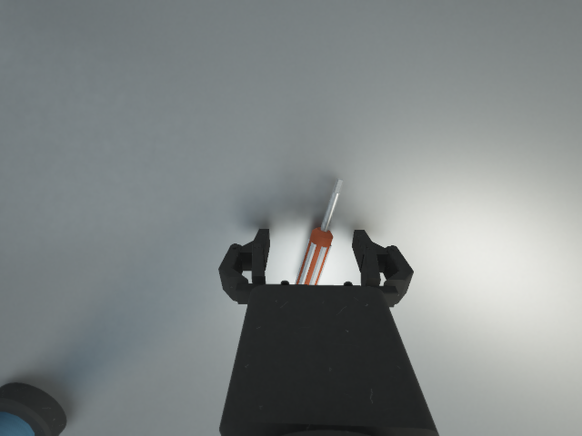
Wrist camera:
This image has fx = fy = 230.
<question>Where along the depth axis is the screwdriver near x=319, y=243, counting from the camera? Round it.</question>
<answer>17 cm</answer>
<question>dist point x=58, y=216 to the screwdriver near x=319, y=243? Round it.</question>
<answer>23 cm</answer>
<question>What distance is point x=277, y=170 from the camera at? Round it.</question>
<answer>18 cm</answer>
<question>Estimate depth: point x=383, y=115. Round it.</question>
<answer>16 cm</answer>
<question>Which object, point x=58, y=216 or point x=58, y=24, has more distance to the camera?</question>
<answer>point x=58, y=216</answer>
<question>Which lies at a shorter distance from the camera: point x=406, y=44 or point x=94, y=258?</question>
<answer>point x=406, y=44</answer>
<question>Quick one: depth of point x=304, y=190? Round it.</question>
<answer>18 cm</answer>
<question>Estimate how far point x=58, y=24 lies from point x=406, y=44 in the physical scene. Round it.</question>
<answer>23 cm</answer>
